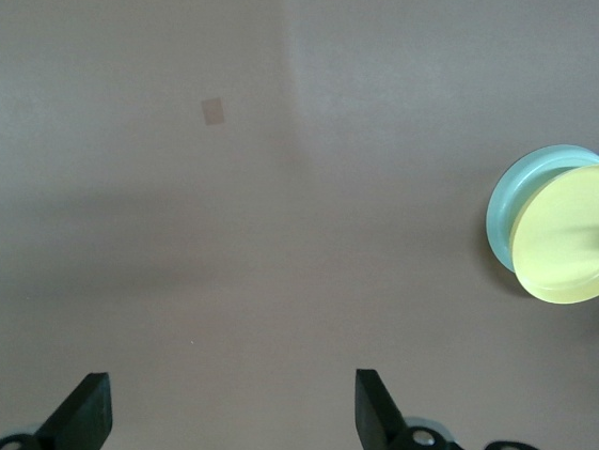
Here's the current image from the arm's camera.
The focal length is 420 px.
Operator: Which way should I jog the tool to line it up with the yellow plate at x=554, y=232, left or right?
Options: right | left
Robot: right
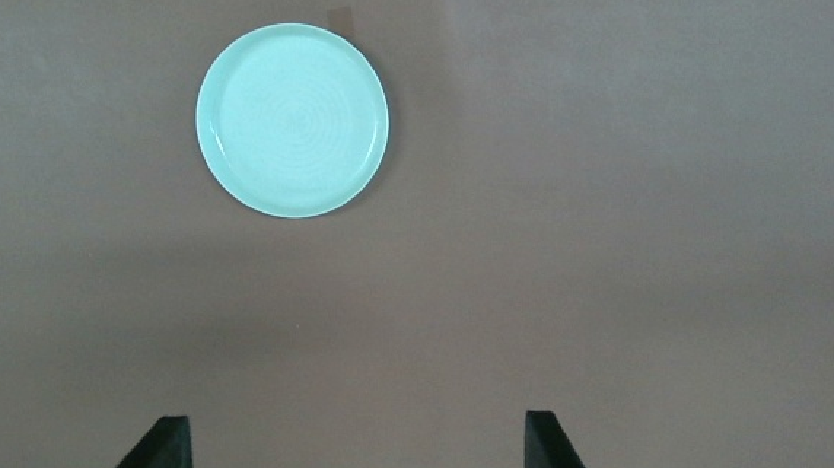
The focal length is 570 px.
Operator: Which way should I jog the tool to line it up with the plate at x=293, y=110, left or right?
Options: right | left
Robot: left
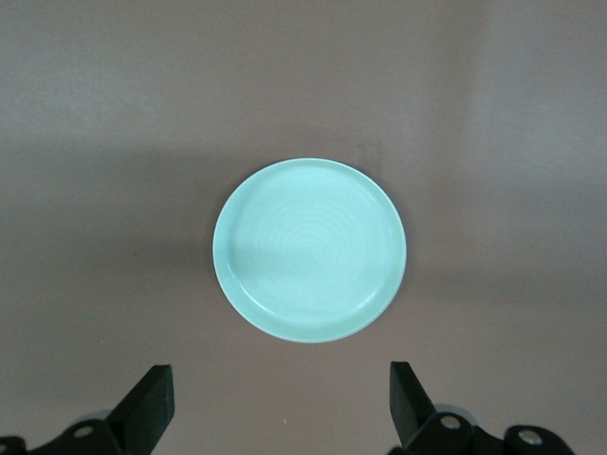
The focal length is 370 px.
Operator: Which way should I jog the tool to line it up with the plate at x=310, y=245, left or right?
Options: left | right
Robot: right
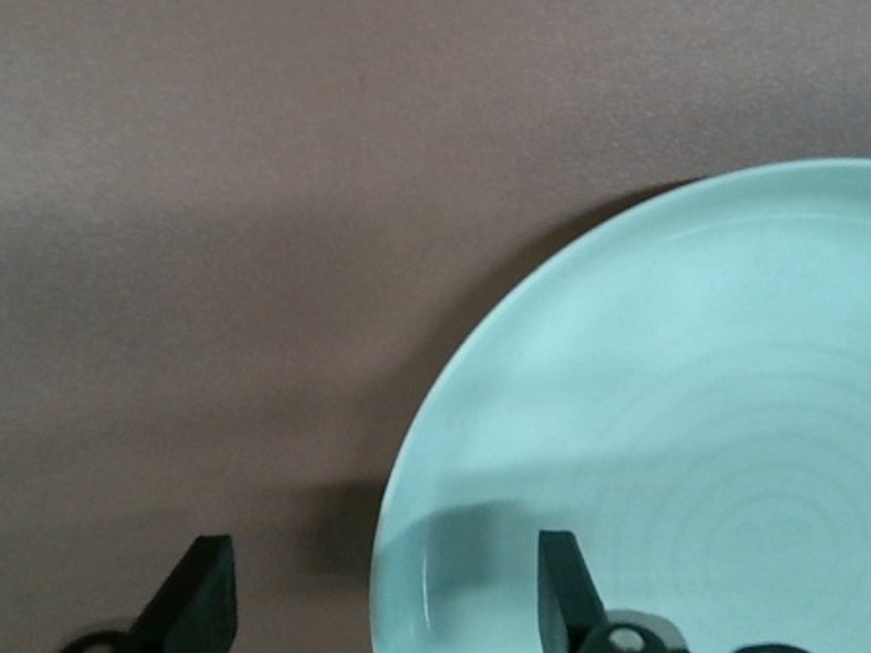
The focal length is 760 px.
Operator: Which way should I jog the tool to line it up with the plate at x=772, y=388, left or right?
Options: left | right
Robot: right
